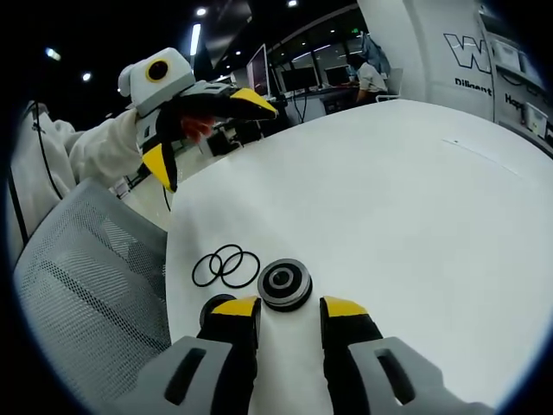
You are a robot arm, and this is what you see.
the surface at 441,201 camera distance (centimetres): 16
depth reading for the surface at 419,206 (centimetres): 17
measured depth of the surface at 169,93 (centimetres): 14
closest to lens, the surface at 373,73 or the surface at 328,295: surface at 328,295
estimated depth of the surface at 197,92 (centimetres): 15
